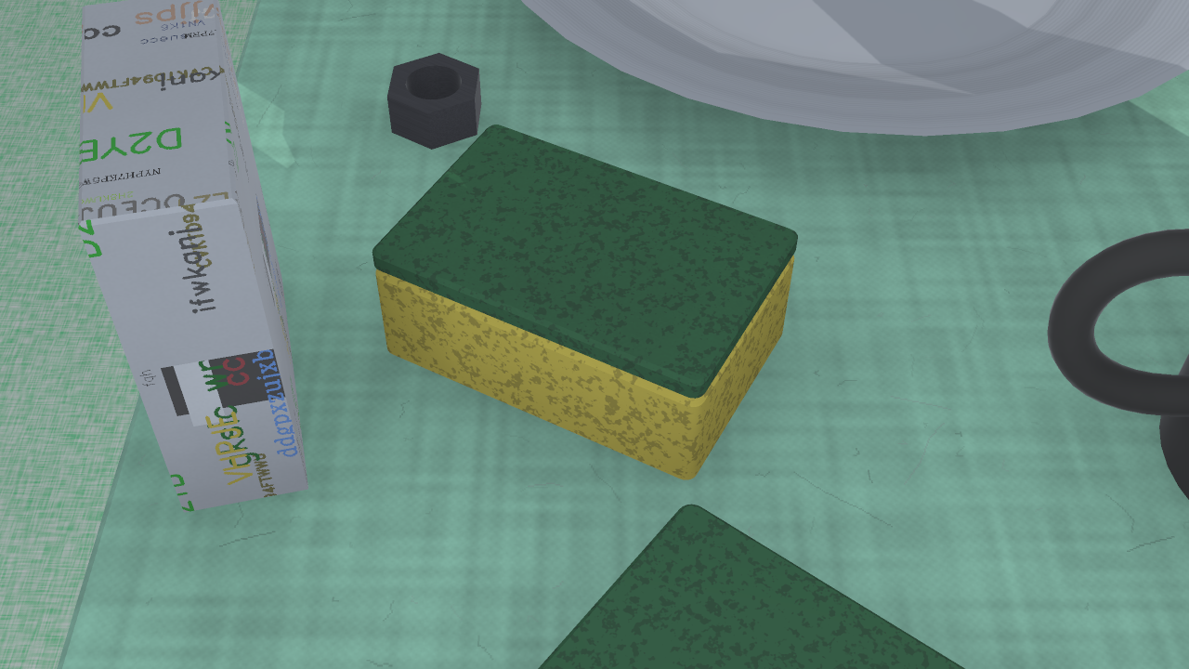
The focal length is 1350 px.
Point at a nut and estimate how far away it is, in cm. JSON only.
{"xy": [435, 114], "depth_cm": 39.1}
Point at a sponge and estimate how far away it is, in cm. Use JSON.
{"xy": [587, 295], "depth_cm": 30.8}
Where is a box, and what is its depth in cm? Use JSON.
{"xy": [187, 248], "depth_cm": 25.4}
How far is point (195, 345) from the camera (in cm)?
27.3
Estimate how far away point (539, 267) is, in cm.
31.4
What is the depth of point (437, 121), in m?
0.393
